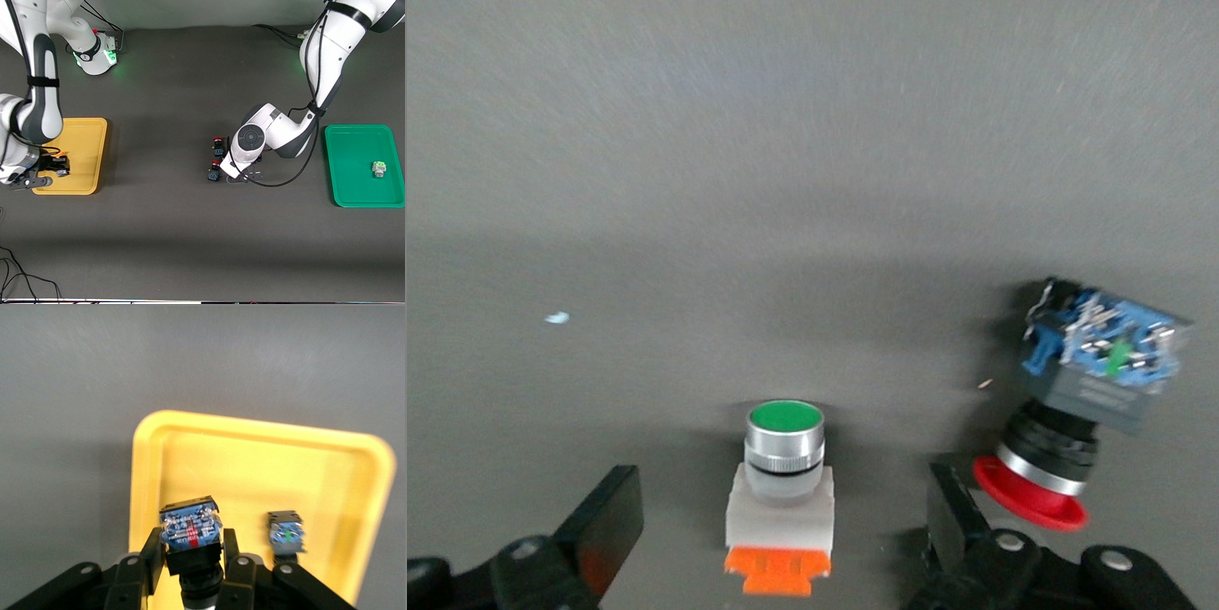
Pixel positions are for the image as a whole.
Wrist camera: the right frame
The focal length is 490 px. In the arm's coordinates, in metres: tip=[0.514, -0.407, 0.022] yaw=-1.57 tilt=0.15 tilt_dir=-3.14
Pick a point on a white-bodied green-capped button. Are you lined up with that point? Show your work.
White-bodied green-capped button: at (779, 492)
Going straight down, the gripper lands at: (786, 496)
Error right in the image: about -0.002 m
Error up in the image: about 0.003 m
Image right, in the arm's axes = (cos(yaw), sin(yaw)) = (cos(-1.57), sin(-1.57)) = (0.001, -1.000)
Image up, in the arm's axes = (-sin(yaw), cos(yaw)) = (1.000, 0.001)
Move = error right * image right + error up * image up = -0.002 * (0.001, -1.000) + 0.003 * (1.000, 0.001) = (0.003, 0.002) m
Target = tip + move = (0.514, -0.407) + (0.003, 0.002) = (0.517, -0.405) m
Length of the move = sqrt(0.003^2 + 0.002^2) = 0.004 m
Lined up (within 0.02 m)? 0.004 < 0.02, so yes
